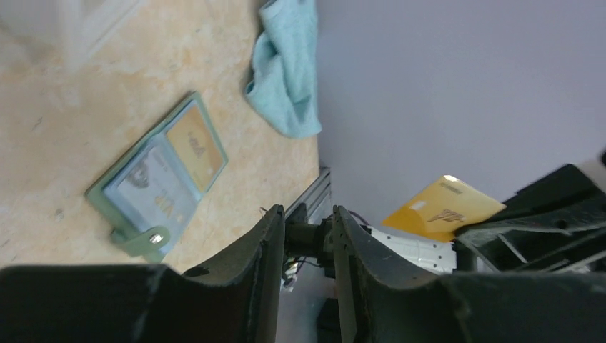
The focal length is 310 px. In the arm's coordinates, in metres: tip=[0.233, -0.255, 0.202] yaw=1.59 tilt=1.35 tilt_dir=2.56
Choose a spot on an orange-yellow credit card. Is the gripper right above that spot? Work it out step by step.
Orange-yellow credit card: at (451, 206)
Where the gripper would land: (59, 204)
Offset right in the picture ~ 0.089 m
Offset up in the picture ~ 0.000 m
Picture right, in the arm's axes = (cos(yaw), sin(yaw)) = (cos(1.59), sin(1.59)) = (-0.019, 1.000)
Picture up, in the arm's axes = (-sin(yaw), cos(yaw)) = (-1.000, -0.019)
Move = offset right * picture right + offset up * picture up = 0.089 * (-0.019, 1.000) + 0.000 * (-1.000, -0.019) = (-0.002, 0.089) m
Target = tip + move = (0.233, -0.255) + (-0.002, 0.089) = (0.231, -0.166) m
Distance to move = sqrt((-0.002)**2 + 0.089**2) = 0.089 m
Lined up (within 0.02 m)? 0.089 >= 0.02, so no
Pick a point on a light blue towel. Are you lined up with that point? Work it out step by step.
Light blue towel: at (283, 87)
Where the gripper would land: (59, 204)
Offset right in the picture ~ 0.322 m
Offset up in the picture ~ 0.188 m
Picture right, in the arm's axes = (cos(yaw), sin(yaw)) = (cos(1.59), sin(1.59)) = (-0.019, 1.000)
Picture up, in the arm's axes = (-sin(yaw), cos(yaw)) = (-1.000, -0.019)
Move = offset right * picture right + offset up * picture up = 0.322 * (-0.019, 1.000) + 0.188 * (-1.000, -0.019) = (-0.194, 0.318) m
Target = tip + move = (0.233, -0.255) + (-0.194, 0.318) = (0.039, 0.063) m
Distance to move = sqrt((-0.194)**2 + 0.318**2) = 0.373 m
Lined up (within 0.02 m)? 0.373 >= 0.02, so no
